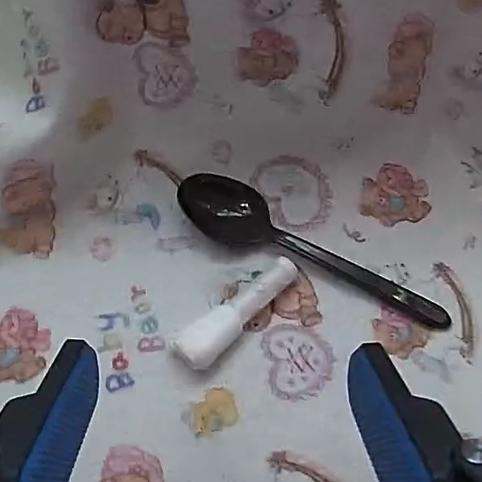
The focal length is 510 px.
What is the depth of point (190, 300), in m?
0.185
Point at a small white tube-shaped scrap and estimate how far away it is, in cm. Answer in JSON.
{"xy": [233, 314], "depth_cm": 17.2}
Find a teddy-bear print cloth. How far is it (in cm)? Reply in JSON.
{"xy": [303, 1], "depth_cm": 17.1}
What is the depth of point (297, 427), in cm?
15.7
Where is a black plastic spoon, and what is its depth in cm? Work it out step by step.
Pixel: (303, 247)
Opposite edges: (177, 188), (449, 315)
Span in pixels = √((449 - 177)² + (315 - 188)²) = 300 px
Actual span ≈ 11.7 cm
Depth = focal length × actual span / span in pixels = 510 × 11.7 / 300 = 19.9 cm
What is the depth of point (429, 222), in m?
0.199
